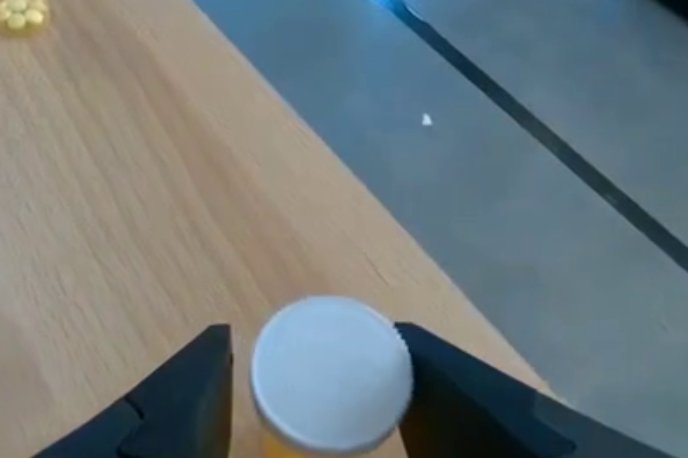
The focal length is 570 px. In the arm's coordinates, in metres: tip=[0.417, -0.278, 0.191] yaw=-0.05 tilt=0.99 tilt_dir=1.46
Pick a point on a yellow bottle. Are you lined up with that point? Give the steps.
Yellow bottle: pixel (329, 392)
Where the gripper would land, going straight down: (321, 344)
Gap right in the image ≈ -0.002 m
Gap up in the image ≈ -0.015 m
Image right, in the arm's axes = (cos(yaw), sin(yaw)) = (cos(-0.05), sin(-0.05)) = (0.999, -0.050)
Image up, in the arm's axes = (-sin(yaw), cos(yaw)) = (0.050, 0.999)
Move = gap right × image right + gap up × image up = -0.002 × (0.999, -0.050) + (-0.015) × (0.050, 0.999) = (-0.003, -0.015) m
Target = tip + move = (0.417, -0.278) + (-0.003, -0.015) = (0.414, -0.293) m
Length of the move = √((-0.003)² + (-0.015)²) = 0.015 m
Lined up (within 0.02 m)? 0.015 < 0.02, so yes
